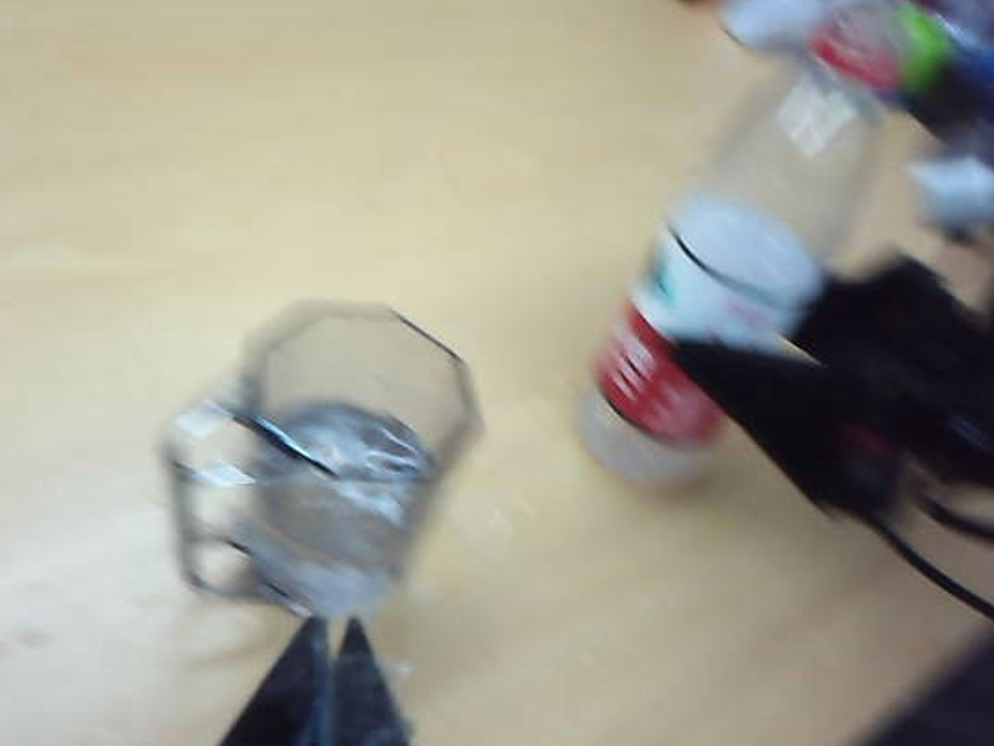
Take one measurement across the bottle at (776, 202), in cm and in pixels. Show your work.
Real span ≈ 22.9 cm
Edge pixels: (607, 466), (887, 32)
Span in pixels = √((887 - 607)² + (466 - 32)²) = 516 px
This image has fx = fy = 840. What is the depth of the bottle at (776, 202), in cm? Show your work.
Distance = focal length × real span / span in pixels = 840 × 22.9 / 516 = 37.3 cm
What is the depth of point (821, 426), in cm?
32.2
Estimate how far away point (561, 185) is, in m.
0.633
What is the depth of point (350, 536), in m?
0.293
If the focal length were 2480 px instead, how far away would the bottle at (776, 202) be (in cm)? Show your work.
Distance = focal length × real span / span in pixels = 2480 × 22.9 / 516 = 110.1 cm
